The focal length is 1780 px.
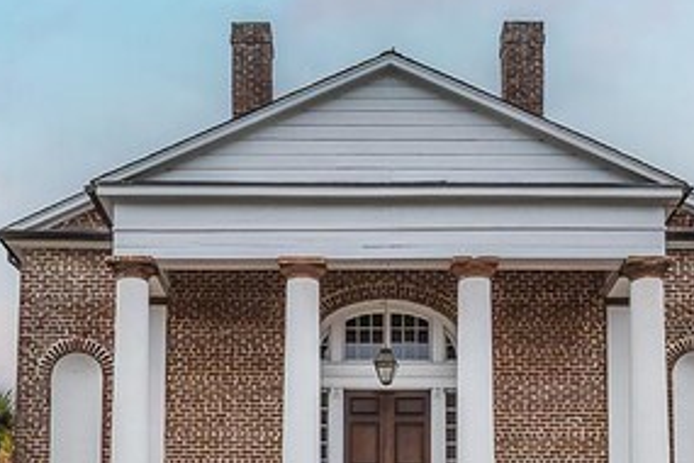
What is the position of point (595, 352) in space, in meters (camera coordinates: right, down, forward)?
(3.89, 1.88, 27.70)

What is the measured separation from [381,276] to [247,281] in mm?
2104

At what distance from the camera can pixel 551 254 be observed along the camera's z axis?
26.0 m

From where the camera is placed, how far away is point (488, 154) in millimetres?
26604

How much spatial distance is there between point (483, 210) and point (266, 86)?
5.55 m

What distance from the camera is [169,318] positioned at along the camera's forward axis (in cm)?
2794

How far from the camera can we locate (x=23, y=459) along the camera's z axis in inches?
1098

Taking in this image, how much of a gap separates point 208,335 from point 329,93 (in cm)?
434

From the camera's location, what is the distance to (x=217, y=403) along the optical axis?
27.8 metres

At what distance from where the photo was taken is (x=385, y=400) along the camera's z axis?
2790cm

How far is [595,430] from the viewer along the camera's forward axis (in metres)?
27.5

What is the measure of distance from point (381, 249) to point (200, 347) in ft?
12.2

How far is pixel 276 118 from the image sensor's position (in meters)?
26.6

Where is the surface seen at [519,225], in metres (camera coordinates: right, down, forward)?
(2.53, -0.09, 26.05)

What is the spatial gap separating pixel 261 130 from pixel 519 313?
197 inches

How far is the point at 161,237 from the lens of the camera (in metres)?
26.1

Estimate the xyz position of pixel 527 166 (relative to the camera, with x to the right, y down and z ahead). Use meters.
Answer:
(2.68, -0.96, 26.50)

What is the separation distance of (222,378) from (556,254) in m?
5.69
